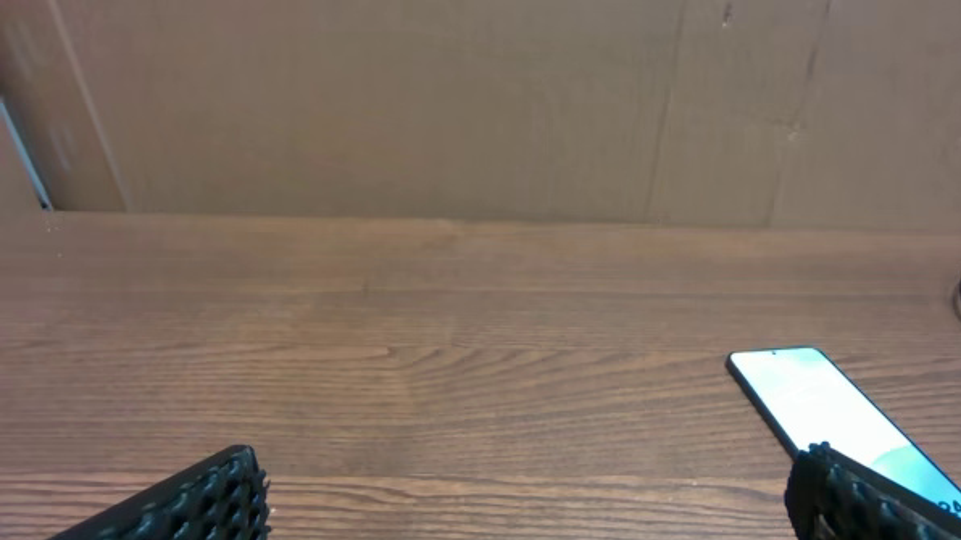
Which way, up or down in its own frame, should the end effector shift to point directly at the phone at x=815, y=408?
Down.
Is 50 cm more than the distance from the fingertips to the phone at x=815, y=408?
Yes.
